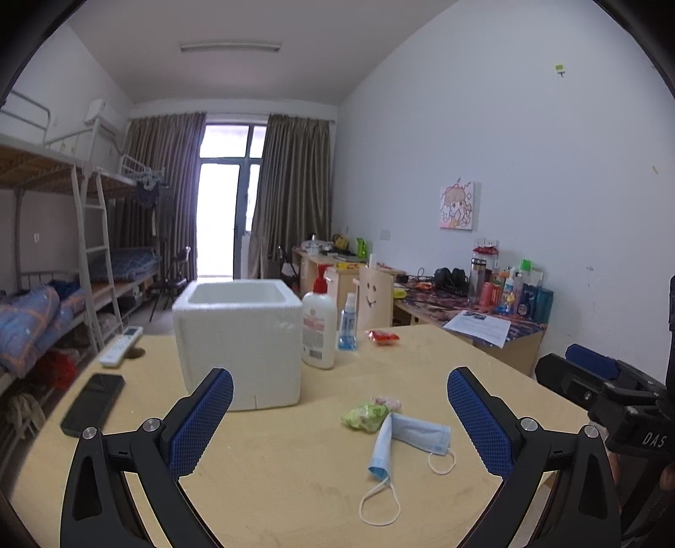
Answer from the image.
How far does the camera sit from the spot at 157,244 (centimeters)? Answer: Depth: 286.3cm.
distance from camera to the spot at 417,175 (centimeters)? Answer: 181.2cm, roughly.
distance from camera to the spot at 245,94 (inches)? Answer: Around 112.7in.
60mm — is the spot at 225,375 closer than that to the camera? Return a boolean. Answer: False
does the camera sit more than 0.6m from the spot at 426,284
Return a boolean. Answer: True
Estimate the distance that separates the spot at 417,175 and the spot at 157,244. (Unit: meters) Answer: About 3.277m, straight-line.
